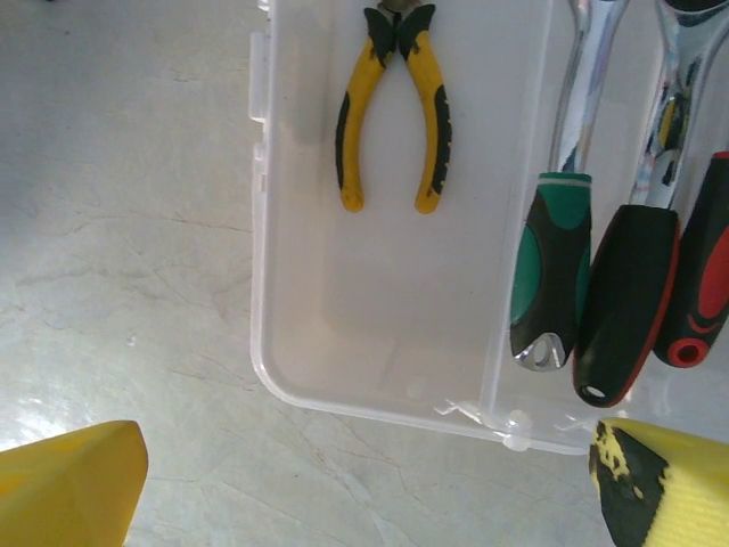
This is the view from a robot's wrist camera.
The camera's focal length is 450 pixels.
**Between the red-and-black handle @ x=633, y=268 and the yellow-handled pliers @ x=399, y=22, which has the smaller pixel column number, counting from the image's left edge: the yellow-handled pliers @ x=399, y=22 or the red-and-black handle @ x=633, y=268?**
The yellow-handled pliers.

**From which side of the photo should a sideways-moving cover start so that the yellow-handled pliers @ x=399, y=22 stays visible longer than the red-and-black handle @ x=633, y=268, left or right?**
Right.

